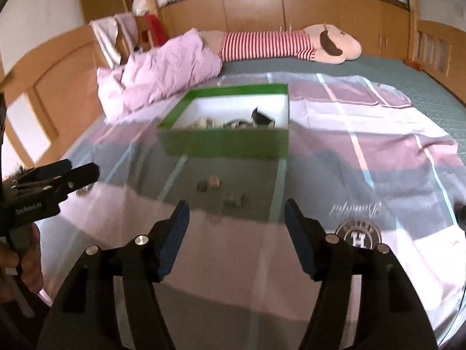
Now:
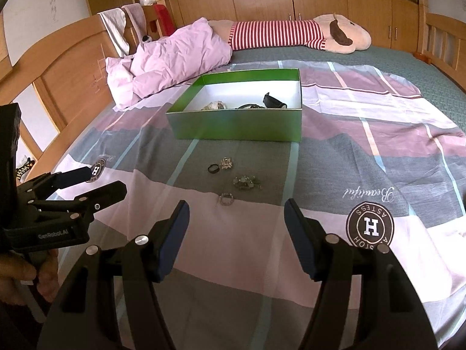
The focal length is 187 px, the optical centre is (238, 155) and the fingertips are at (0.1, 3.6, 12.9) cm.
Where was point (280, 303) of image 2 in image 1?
[267, 318]
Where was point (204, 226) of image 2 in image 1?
[193, 243]
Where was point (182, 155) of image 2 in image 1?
[171, 171]
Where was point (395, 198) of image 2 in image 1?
[383, 212]
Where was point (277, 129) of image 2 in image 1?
[264, 146]
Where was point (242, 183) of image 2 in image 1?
[230, 201]
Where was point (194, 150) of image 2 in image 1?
[183, 166]
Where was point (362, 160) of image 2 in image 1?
[350, 175]
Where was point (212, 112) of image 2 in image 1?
[200, 129]
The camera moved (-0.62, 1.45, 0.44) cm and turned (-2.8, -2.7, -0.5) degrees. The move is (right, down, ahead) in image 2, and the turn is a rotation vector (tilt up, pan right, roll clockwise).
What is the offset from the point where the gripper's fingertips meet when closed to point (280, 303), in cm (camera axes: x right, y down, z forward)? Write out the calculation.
Same point in image 1: (267, 318)
Lens distortion: too large to triangulate
Depth by eye ≈ 15.9 cm
Right of the camera ≈ 4.8 cm
Down from the camera ≈ 16.9 cm
Offset = (right, down, depth) - fingertips = (4.8, 16.9, 15.9) - (0.1, 3.6, 12.9) = (4.7, 13.3, 3.0) cm
If I closed now, would that point be between the fingertips? no
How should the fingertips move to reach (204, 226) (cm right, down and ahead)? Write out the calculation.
Same point in image 1: (193, 243)
Lens distortion: too large to triangulate
Depth by eye ≈ 25.1 cm
Right of the camera ≈ -4.8 cm
Down from the camera ≈ 10.2 cm
Offset = (right, down, depth) - fingertips = (-4.8, 10.2, 25.1) - (0.1, 3.6, 12.9) = (-4.9, 6.6, 12.2) cm
If I closed now, would that point be between the fingertips? no
